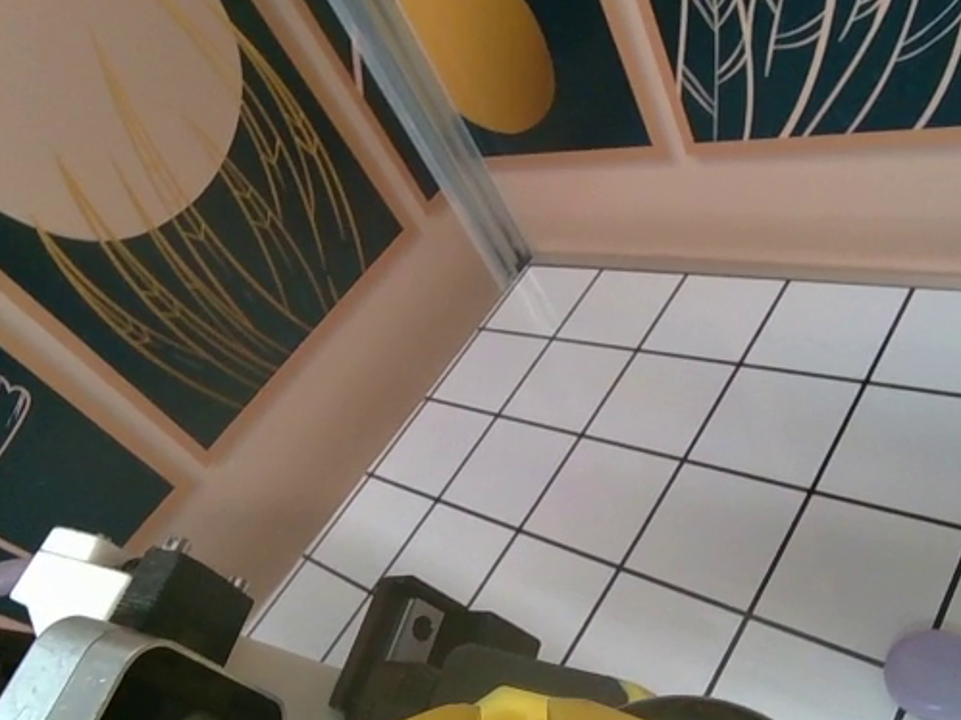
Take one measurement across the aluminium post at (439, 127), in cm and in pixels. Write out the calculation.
True size: about 5.6 cm
Edge pixels: (411, 143), (458, 117)
Apparent size = sqrt((458 - 411)^2 + (143 - 117)^2) = 54 px
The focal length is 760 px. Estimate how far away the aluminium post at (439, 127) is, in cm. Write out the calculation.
Distance from the camera = focal length * true size / apparent size = 760 * 5.6 / 54 = 78.8 cm
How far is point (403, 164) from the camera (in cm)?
79.0
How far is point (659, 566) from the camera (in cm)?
53.5
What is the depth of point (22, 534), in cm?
60.7
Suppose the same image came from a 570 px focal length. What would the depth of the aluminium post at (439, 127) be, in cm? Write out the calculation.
Distance from the camera = focal length * true size / apparent size = 570 * 5.6 / 54 = 59.1 cm
